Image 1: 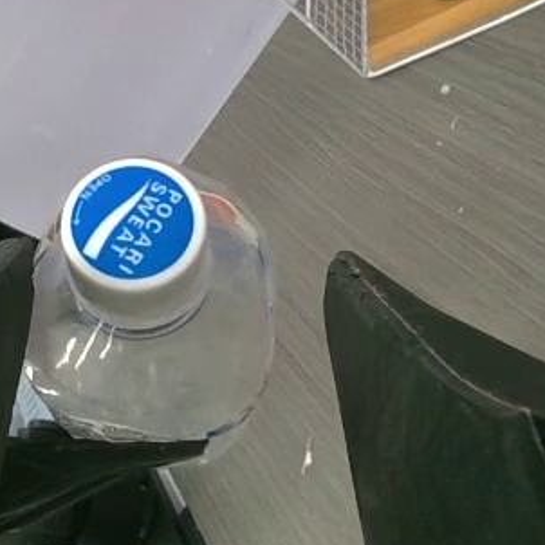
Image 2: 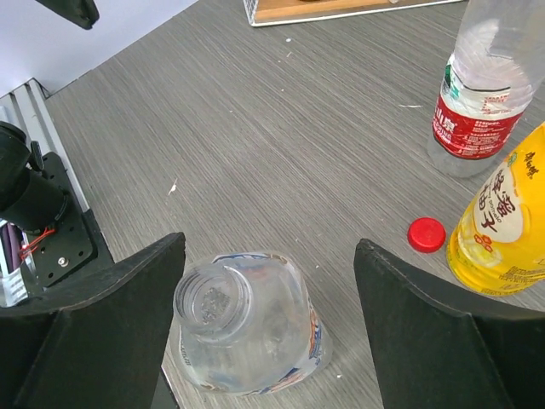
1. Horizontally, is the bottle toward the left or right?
Right
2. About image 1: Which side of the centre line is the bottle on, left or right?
Left
